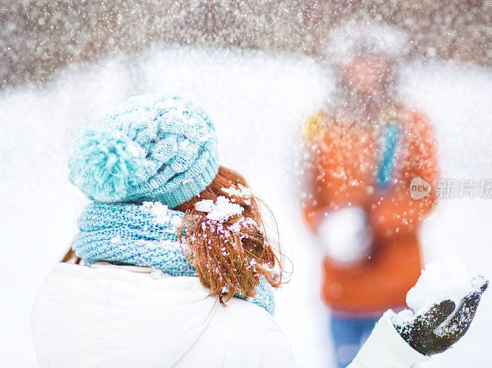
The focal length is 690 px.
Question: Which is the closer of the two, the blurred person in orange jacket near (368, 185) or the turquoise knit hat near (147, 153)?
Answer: Of the blurred person in orange jacket near (368, 185) and the turquoise knit hat near (147, 153), nearest the camera position is the turquoise knit hat.

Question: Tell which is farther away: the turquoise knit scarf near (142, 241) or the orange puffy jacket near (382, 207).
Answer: Checking the turquoise knit scarf near (142, 241) against the orange puffy jacket near (382, 207), the farther from the camera turns out to be the orange puffy jacket.

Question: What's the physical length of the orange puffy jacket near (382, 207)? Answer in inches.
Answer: At its longest, the orange puffy jacket near (382, 207) measures roughly 22.2 in.

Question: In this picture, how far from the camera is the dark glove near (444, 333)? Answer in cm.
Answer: From the lens, the dark glove near (444, 333) is about 126.6 cm away.

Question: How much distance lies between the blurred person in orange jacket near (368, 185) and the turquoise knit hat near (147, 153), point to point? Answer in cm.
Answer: Going straight from the blurred person in orange jacket near (368, 185) to the turquoise knit hat near (147, 153) covers 104.9 cm.

